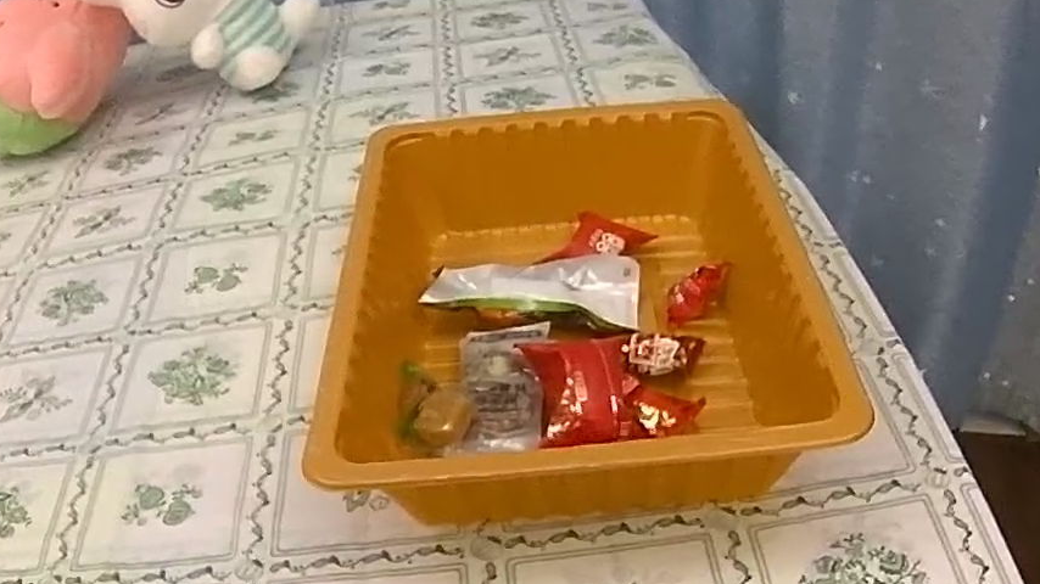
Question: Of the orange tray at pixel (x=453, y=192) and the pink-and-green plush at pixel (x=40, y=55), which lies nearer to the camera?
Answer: orange tray

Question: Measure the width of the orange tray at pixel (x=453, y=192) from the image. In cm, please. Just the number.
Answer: 21.5

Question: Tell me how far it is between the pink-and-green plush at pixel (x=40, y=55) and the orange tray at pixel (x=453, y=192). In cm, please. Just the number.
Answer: 37.7

